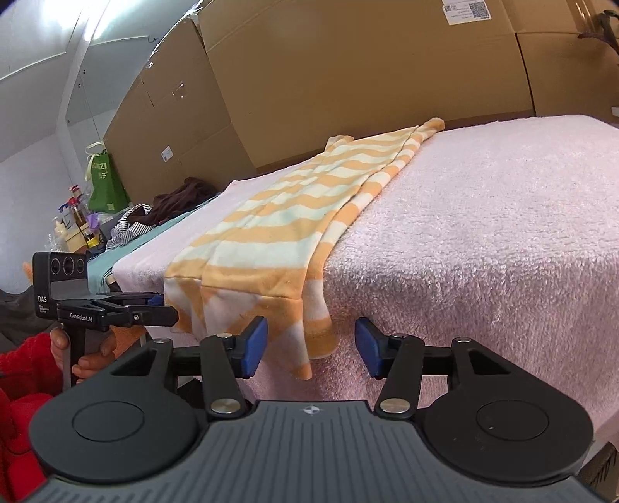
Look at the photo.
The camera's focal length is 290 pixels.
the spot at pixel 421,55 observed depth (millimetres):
373
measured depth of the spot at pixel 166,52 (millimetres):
617
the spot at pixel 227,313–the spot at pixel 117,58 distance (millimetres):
2124
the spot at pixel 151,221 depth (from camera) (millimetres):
796
